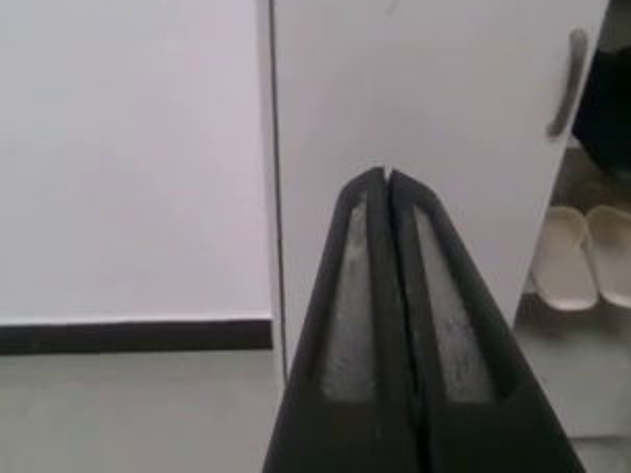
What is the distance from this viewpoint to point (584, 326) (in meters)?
1.050

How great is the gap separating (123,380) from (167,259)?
24.2 cm

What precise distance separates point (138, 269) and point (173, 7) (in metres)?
0.442

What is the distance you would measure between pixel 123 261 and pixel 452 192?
61.4 cm

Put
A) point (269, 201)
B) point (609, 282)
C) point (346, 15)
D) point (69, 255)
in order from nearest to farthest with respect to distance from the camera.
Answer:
point (346, 15) < point (269, 201) < point (609, 282) < point (69, 255)

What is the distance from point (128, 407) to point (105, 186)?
38.1cm

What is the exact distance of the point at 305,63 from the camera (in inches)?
20.09

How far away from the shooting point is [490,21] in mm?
500

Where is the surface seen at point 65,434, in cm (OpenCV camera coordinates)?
(-39.1, 31.0, 108.5)

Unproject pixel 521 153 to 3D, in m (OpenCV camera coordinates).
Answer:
(0.179, -0.073, 0.588)

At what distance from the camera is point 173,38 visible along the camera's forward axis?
2.642 ft

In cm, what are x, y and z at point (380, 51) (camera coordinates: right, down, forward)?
(4.8, -13.9, 50.9)

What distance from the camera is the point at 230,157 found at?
926 mm

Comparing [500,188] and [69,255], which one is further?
[69,255]

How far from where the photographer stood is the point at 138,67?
0.830 metres

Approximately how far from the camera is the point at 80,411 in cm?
110.9

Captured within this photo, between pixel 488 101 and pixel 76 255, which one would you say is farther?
pixel 76 255

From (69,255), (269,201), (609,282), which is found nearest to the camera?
(269,201)

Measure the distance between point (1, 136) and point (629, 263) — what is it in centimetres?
81.6

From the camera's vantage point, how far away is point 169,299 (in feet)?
3.670

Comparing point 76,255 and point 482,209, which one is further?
point 76,255

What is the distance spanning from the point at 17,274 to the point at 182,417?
1.118 feet

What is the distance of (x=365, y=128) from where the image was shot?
555 mm
